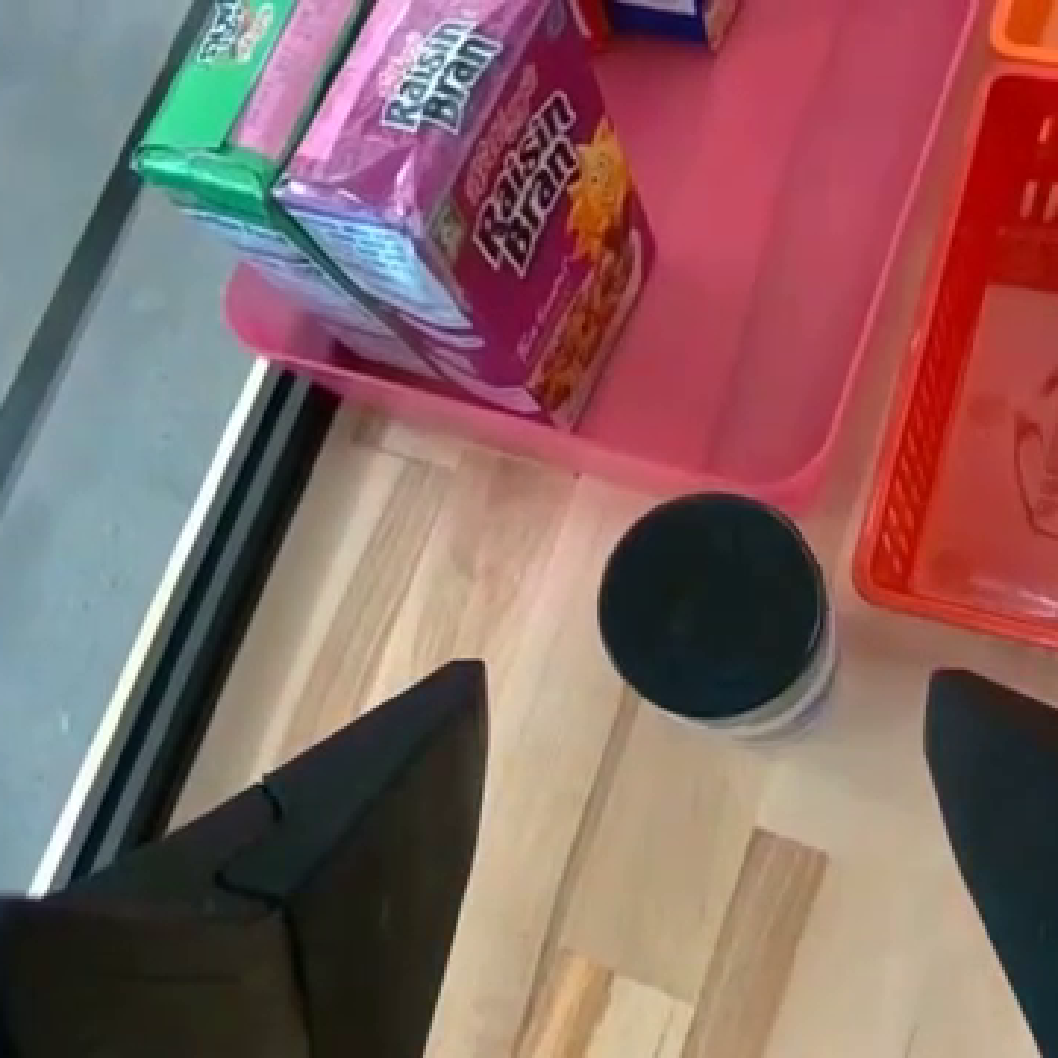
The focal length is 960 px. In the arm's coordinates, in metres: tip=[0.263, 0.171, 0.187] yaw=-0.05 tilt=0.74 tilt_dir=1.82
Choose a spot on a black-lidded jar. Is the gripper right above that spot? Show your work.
Black-lidded jar: pixel (709, 612)
Where the gripper would land: (823, 811)
Gap right in the image ≈ -0.011 m
Gap up in the image ≈ 0.029 m
Image right, in the arm's axes = (cos(yaw), sin(yaw)) = (cos(-0.05), sin(-0.05)) = (0.999, -0.050)
Image up, in the arm's axes = (-sin(yaw), cos(yaw)) = (0.050, 0.999)
Move = gap right × image right + gap up × image up = -0.011 × (0.999, -0.050) + 0.029 × (0.050, 0.999) = (-0.010, 0.030) m
Goal = tip + move = (0.263, 0.171) + (-0.010, 0.030) = (0.253, 0.201) m
Length of the move = √((-0.010)² + 0.030²) = 0.032 m
Lined up (within 0.02 m)? 0.032 ≥ 0.02, so no
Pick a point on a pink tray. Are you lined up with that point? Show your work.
Pink tray: pixel (762, 324)
Where the gripper would land: (823, 811)
Gap right in the image ≈ -0.008 m
Gap up in the image ≈ 0.154 m
Image right, in the arm's axes = (cos(yaw), sin(yaw)) = (cos(-0.05), sin(-0.05)) = (0.999, -0.050)
Image up, in the arm's axes = (-sin(yaw), cos(yaw)) = (0.050, 0.999)
Move = gap right × image right + gap up × image up = -0.008 × (0.999, -0.050) + 0.154 × (0.050, 0.999) = (0.000, 0.154) m
Goal = tip + move = (0.263, 0.171) + (0.000, 0.154) = (0.263, 0.325) m
Length of the move = √(0.000² + 0.154²) = 0.154 m
Lined up (within 0.02 m)? 0.154 ≥ 0.02, so no
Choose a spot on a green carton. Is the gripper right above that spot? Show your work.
Green carton: pixel (233, 133)
Where the gripper would land: (823, 811)
Gap right in the image ≈ -0.113 m
Gap up in the image ≈ 0.145 m
Image right, in the arm's axes = (cos(yaw), sin(yaw)) = (cos(-0.05), sin(-0.05)) = (0.999, -0.050)
Image up, in the arm's axes = (-sin(yaw), cos(yaw)) = (0.050, 0.999)
Move = gap right × image right + gap up × image up = -0.113 × (0.999, -0.050) + 0.145 × (0.050, 0.999) = (-0.106, 0.151) m
Goal = tip + move = (0.263, 0.171) + (-0.106, 0.151) = (0.157, 0.322) m
Length of the move = √((-0.106)² + 0.151²) = 0.184 m
Lined up (within 0.02 m)? 0.184 ≥ 0.02, so no
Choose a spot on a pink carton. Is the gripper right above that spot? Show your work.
Pink carton: pixel (474, 192)
Where the gripper would land: (823, 811)
Gap right in the image ≈ -0.061 m
Gap up in the image ≈ 0.130 m
Image right, in the arm's axes = (cos(yaw), sin(yaw)) = (cos(-0.05), sin(-0.05)) = (0.999, -0.050)
Image up, in the arm's axes = (-sin(yaw), cos(yaw)) = (0.050, 0.999)
Move = gap right × image right + gap up × image up = -0.061 × (0.999, -0.050) + 0.130 × (0.050, 0.999) = (-0.054, 0.133) m
Goal = tip + move = (0.263, 0.171) + (-0.054, 0.133) = (0.209, 0.304) m
Length of the move = √((-0.054)² + 0.133²) = 0.144 m
Lined up (within 0.02 m)? 0.144 ≥ 0.02, so no
